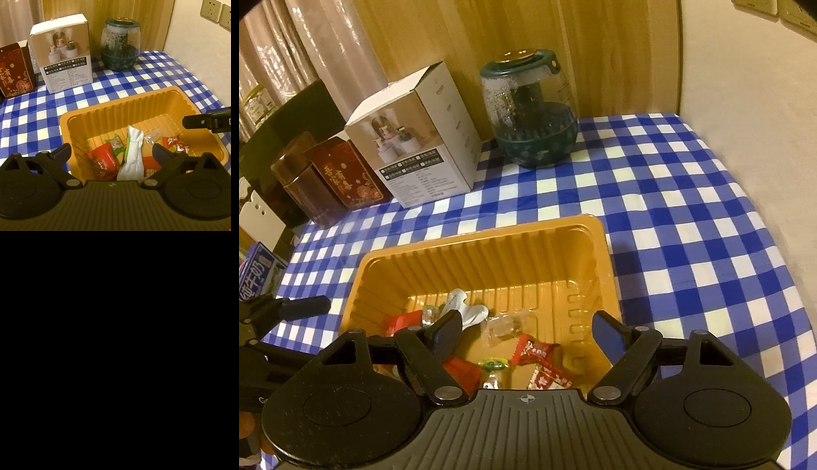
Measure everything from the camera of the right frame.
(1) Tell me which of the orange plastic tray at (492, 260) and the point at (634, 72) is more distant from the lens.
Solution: the point at (634, 72)
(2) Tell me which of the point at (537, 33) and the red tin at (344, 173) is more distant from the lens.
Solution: the red tin at (344, 173)
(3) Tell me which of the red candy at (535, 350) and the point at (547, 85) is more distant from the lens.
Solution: the point at (547, 85)
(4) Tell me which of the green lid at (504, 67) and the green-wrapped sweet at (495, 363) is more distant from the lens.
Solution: the green lid
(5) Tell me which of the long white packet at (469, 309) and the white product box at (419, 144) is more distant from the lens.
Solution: the white product box
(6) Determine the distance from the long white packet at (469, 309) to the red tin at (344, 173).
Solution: 356 mm
